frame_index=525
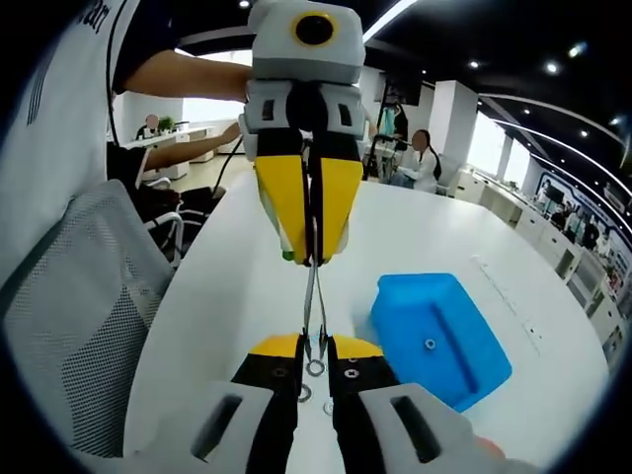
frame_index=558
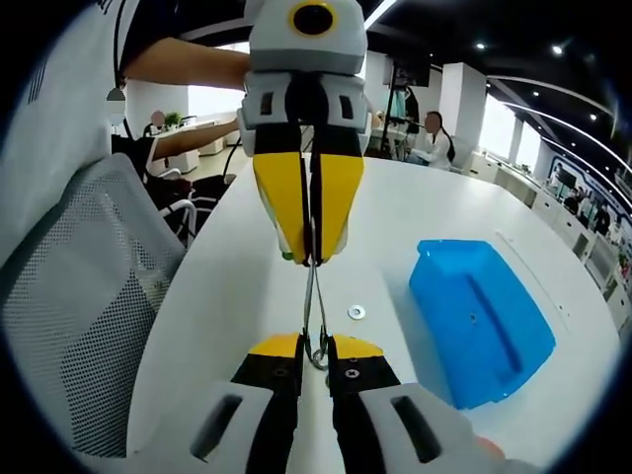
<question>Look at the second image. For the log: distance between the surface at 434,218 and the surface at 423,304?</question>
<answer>Best guess: 22.7 centimeters.</answer>
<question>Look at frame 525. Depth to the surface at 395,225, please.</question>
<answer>The depth is 45.8 centimeters.</answer>
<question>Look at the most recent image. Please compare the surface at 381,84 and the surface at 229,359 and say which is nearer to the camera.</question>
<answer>I'd say the surface at 229,359.</answer>
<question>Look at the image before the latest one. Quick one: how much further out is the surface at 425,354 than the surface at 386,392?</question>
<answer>Approximately 13.8 centimeters.</answer>
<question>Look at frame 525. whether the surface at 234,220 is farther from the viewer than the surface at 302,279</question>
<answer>Yep</answer>
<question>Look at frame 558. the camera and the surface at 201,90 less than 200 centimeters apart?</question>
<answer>Nope</answer>
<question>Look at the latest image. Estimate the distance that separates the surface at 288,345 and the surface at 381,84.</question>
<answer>434.1 centimeters or so.</answer>
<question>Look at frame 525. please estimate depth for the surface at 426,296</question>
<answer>Close to 25.2 centimeters.</answer>
